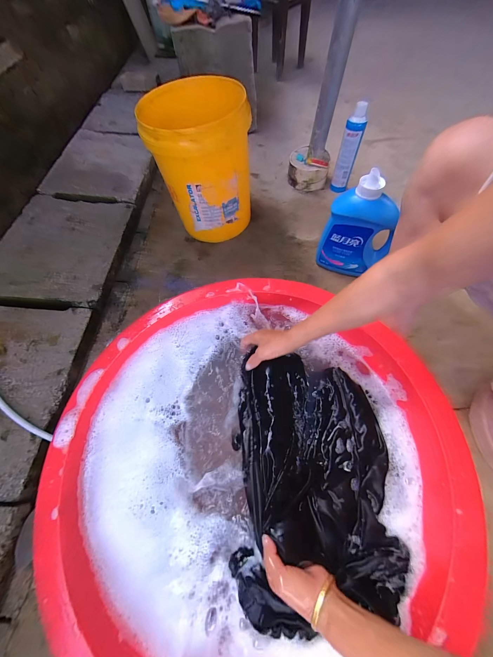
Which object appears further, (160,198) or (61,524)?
(160,198)

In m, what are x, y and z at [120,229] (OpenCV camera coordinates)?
(-0.485, -0.384, 0.931)

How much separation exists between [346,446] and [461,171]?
473mm

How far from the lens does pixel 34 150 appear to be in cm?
106.7

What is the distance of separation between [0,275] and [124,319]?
44.1cm

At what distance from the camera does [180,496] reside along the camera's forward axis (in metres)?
0.43

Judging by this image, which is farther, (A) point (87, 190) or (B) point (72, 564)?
(A) point (87, 190)

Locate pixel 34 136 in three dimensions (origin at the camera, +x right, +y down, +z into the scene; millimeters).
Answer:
(-942, -855, 1071)

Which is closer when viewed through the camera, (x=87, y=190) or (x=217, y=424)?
(x=217, y=424)

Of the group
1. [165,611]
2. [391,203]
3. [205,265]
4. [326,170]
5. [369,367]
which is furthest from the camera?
[326,170]

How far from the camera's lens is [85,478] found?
0.45m

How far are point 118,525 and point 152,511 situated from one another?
5.7cm

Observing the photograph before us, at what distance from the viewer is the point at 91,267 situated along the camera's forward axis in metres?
0.83

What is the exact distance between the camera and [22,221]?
2.953ft

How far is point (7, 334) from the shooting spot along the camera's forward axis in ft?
2.27

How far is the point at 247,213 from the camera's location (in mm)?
882

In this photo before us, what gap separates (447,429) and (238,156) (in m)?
0.81

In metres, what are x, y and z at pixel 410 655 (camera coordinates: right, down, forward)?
(0.161, 0.321, 0.236)

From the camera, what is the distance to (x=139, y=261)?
2.997 feet

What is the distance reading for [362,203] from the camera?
610mm

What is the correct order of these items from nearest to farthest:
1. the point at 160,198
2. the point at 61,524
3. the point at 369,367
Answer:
1. the point at 61,524
2. the point at 369,367
3. the point at 160,198

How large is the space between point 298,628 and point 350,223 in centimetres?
80.4

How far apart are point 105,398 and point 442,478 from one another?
2.077 ft
